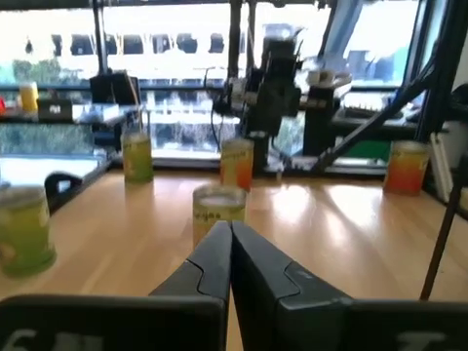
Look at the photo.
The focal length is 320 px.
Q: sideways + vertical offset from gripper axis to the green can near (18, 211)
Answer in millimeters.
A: left 223 millimeters, down 106 millimeters
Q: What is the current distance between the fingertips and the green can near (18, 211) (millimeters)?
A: 342 millimeters
